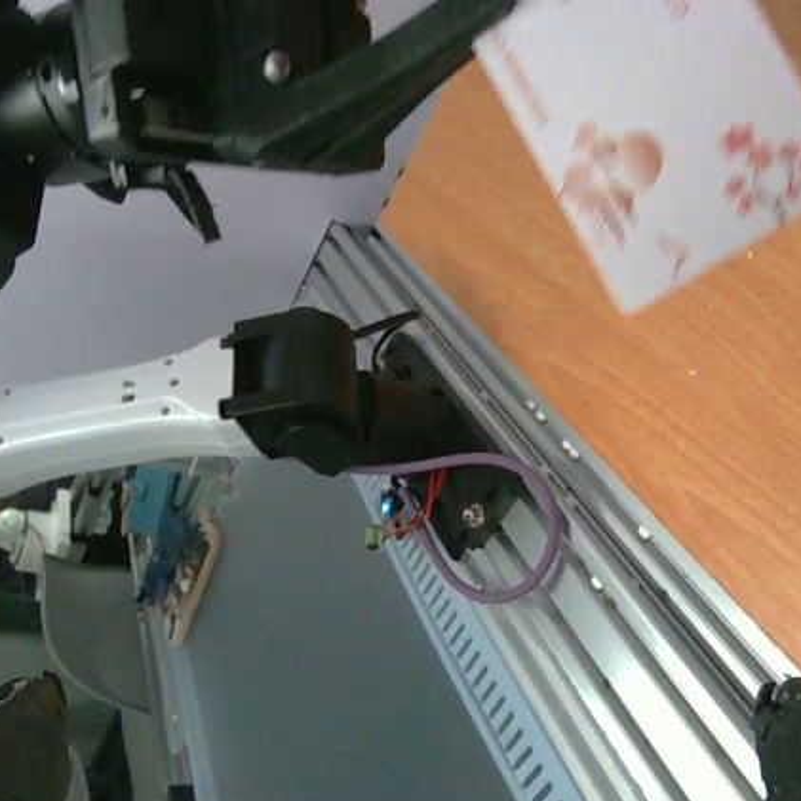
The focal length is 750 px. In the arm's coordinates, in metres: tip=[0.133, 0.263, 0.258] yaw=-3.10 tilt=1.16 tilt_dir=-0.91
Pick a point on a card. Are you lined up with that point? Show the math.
Card: at (680, 137)
Where the gripper would land, going straight down: right of the picture
Error right in the picture ≈ 0.019 m (as if seen from straight overhead; perspective puts the point's pixel left of the landing spot)
Error up in the picture ≈ 0.117 m
Picture right, in the arm's axes = (cos(yaw), sin(yaw)) = (cos(-3.10), sin(-3.10)) = (-0.999, -0.042)
Picture up, in the arm's axes = (-sin(yaw), cos(yaw)) = (0.042, -0.999)
Move = error right × picture right + error up × picture up = 0.019 × (-0.999, -0.042) + 0.117 × (0.042, -0.999) = (-0.014, -0.118) m
New position = tip + move = (0.133, 0.263) + (-0.014, -0.118) = (0.119, 0.145) m
Length of the move = √((-0.014)² + (-0.118)²) = 0.119 m
Lined up (within 0.02 m)? 0.119 ≥ 0.02, so no
